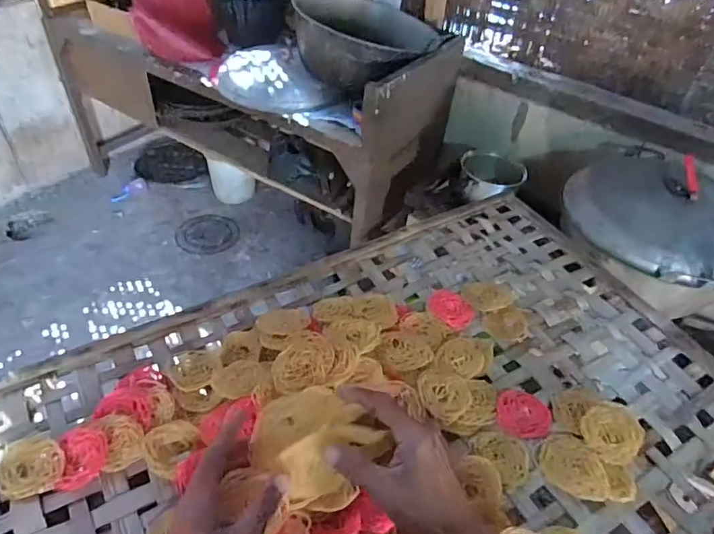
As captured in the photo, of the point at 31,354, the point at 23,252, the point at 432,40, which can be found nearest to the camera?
the point at 432,40

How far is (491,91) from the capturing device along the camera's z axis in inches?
61.85

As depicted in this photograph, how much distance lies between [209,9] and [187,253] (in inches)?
34.65

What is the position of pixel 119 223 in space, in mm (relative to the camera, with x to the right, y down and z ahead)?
(-976, -181, 2071)

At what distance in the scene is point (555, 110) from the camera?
4.902 feet

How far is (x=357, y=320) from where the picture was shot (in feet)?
2.341

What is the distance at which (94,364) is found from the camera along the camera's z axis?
64.8 centimetres

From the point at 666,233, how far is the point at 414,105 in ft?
2.263

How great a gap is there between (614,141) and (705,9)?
1.197 feet

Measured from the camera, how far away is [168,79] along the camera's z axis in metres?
1.625

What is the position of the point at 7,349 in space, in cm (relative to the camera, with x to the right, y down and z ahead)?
(-110.4, 25.8, 159.9)

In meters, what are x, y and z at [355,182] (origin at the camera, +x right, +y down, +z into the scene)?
(-0.003, -0.246, 1.462)

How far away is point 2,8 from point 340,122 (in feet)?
4.234

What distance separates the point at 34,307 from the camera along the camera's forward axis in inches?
69.32

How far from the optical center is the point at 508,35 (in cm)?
158.7

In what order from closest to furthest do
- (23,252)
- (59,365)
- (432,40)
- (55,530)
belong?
(55,530)
(59,365)
(432,40)
(23,252)

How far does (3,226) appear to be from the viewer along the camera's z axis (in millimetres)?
1979

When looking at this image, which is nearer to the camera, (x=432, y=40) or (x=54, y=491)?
(x=54, y=491)

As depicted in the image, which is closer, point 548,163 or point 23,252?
point 548,163

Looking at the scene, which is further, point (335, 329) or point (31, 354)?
point (31, 354)

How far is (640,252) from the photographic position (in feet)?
3.373

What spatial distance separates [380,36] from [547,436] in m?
1.358

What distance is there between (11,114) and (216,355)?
1802 millimetres
